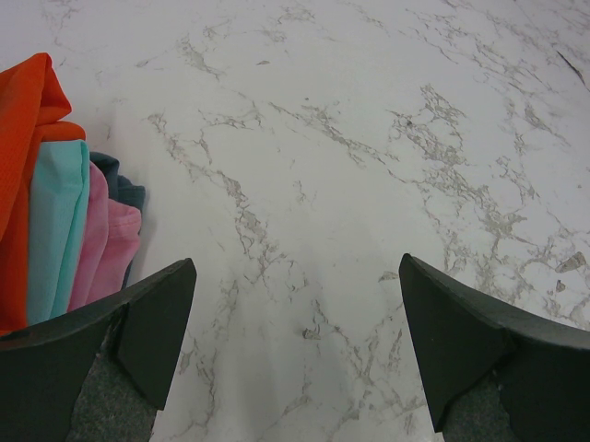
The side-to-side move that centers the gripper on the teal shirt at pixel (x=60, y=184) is 11 centimetres to the left.
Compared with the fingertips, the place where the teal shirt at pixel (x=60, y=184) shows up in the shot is higher.
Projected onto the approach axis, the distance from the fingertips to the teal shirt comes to 4 centimetres.
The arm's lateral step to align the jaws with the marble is 1 centimetre to the right.
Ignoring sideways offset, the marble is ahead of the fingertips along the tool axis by 15 centimetres.
